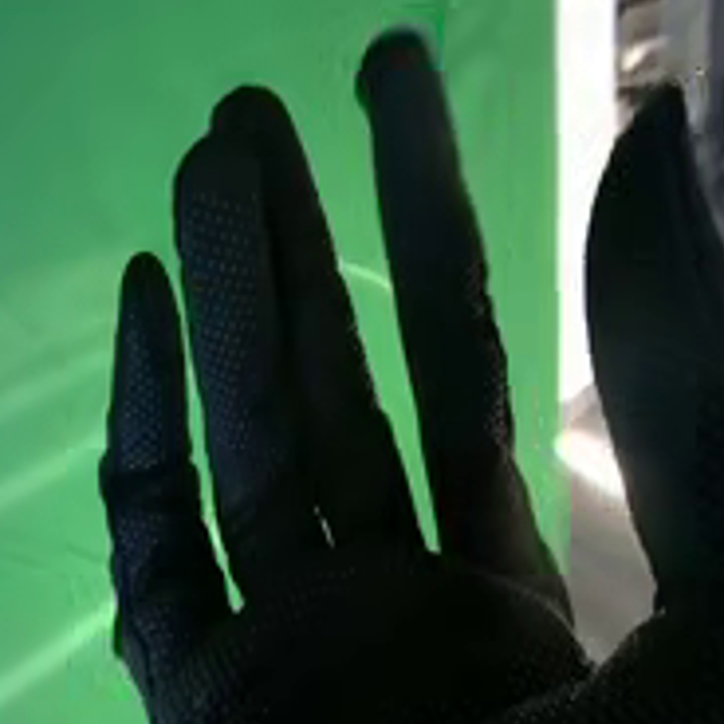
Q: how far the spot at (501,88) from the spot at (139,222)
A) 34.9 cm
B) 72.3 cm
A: B
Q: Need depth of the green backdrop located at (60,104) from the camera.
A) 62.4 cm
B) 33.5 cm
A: A
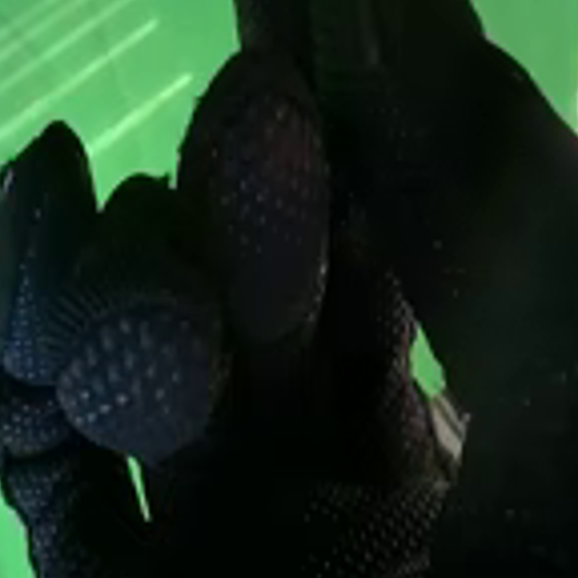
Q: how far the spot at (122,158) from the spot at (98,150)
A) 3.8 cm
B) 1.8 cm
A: A
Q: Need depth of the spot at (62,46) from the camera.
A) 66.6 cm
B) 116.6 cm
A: A
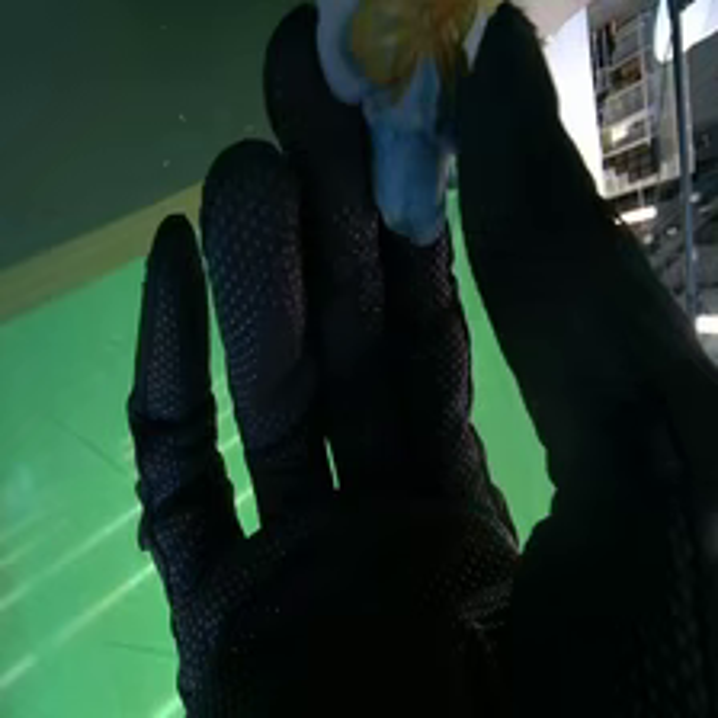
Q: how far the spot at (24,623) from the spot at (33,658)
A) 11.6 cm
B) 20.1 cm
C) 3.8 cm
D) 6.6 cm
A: C
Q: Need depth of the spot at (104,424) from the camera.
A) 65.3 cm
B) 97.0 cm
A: A
